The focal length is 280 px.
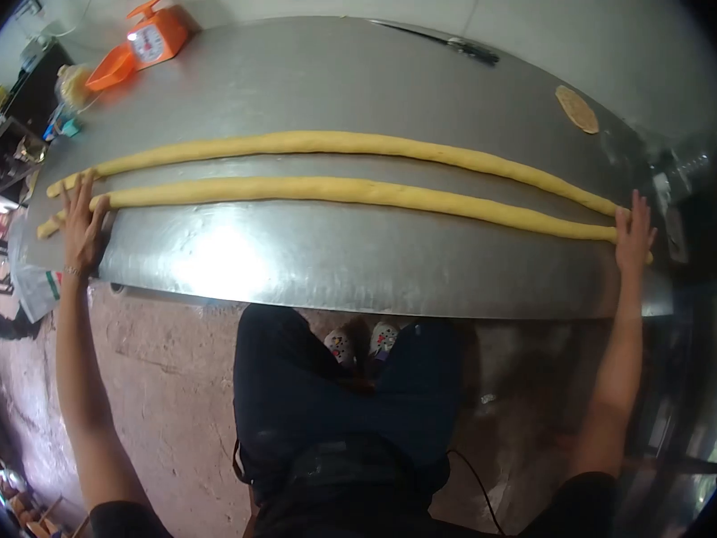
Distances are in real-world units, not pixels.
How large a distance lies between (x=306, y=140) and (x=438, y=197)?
18.4cm

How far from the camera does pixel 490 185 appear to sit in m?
0.36

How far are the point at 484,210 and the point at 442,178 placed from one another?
2.93 inches

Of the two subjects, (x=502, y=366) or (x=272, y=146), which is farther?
(x=502, y=366)

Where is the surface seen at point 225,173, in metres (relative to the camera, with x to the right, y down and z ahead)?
(-0.177, -0.128, 0.323)

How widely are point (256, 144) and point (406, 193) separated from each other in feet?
0.67

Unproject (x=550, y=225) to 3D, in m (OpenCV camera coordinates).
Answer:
(0.289, -0.065, 0.336)

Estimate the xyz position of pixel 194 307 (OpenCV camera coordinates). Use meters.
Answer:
(-0.688, 0.164, 1.005)

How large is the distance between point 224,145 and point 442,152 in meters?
0.29

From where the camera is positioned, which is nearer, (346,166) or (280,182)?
(280,182)

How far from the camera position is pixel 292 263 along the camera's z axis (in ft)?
1.04

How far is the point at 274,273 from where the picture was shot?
31.3 centimetres

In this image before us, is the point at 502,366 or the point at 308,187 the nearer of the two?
the point at 308,187

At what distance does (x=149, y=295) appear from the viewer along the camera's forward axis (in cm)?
99.8

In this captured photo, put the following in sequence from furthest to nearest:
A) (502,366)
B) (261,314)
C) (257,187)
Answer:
(502,366), (261,314), (257,187)

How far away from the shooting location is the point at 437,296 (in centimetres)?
32.4

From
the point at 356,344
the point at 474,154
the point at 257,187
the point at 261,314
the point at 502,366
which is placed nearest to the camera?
the point at 257,187

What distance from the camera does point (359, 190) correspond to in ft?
1.04

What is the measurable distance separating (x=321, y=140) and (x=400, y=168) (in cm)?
11.1

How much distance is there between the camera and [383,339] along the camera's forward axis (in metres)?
1.01

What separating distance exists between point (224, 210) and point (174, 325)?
97.1 cm

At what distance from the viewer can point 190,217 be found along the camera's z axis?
314 mm

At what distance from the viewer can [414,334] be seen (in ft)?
2.03
